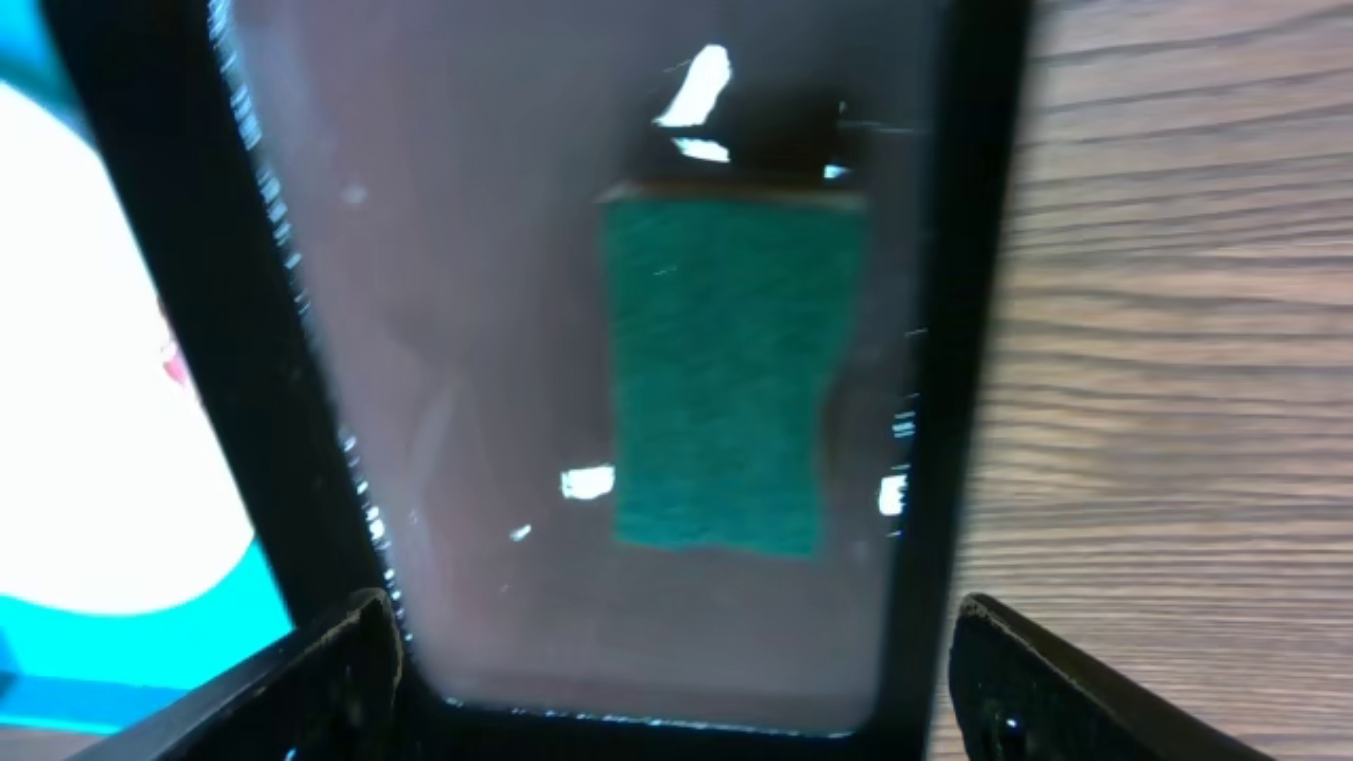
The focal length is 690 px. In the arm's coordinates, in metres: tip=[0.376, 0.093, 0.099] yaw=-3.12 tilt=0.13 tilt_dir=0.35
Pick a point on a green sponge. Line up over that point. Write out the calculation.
Green sponge: at (730, 267)
Spot straight below the gripper: (719, 334)
Offset right in the picture ≈ 0.002 m
Offset up in the picture ≈ 0.019 m
Picture right, in the arm's axes = (cos(yaw), sin(yaw)) = (cos(-3.12), sin(-3.12)) = (-1.000, -0.022)
Picture up, in the arm's axes = (-sin(yaw), cos(yaw)) = (0.022, -1.000)
Move = offset right × picture right + offset up × picture up = 0.002 × (-1.000, -0.022) + 0.019 × (0.022, -1.000) = (-0.002, -0.019) m
Goal = tip + move = (0.376, 0.093) + (-0.002, -0.019) = (0.374, 0.074) m
Distance to move = √((-0.002)² + (-0.019)²) = 0.019 m
Lined up before the move (within 0.02 m)? 0.019 < 0.02, so yes
